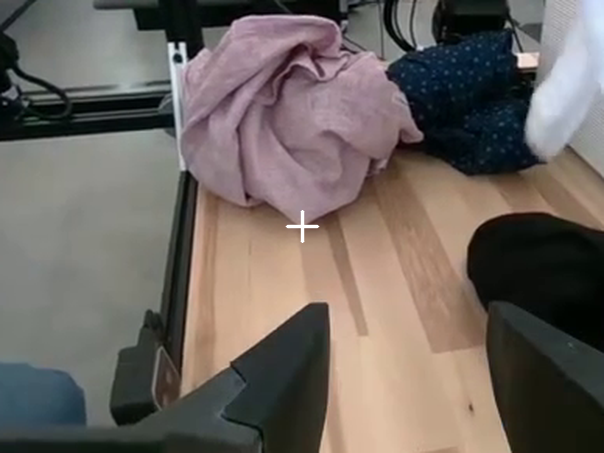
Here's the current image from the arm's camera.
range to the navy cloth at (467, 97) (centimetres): 57
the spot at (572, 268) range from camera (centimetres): 33
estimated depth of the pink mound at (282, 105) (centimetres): 48
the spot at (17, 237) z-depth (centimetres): 196
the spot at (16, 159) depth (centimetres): 241
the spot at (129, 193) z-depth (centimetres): 215
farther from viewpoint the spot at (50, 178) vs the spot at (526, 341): spot at (50, 178)
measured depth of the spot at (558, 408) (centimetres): 7
